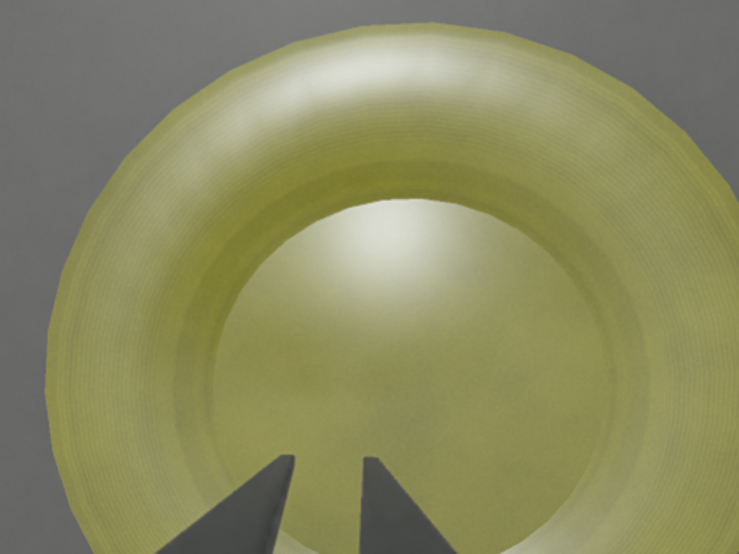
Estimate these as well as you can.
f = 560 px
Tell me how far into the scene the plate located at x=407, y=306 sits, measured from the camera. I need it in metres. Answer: 0.164 metres.
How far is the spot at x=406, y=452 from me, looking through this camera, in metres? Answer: 0.170 metres.
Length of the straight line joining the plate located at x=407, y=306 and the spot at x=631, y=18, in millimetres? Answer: 101 millimetres.
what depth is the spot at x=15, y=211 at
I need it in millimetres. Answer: 166 millimetres.
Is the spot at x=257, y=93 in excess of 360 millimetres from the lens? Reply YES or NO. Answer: NO.
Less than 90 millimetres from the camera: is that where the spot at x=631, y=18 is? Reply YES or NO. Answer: NO.
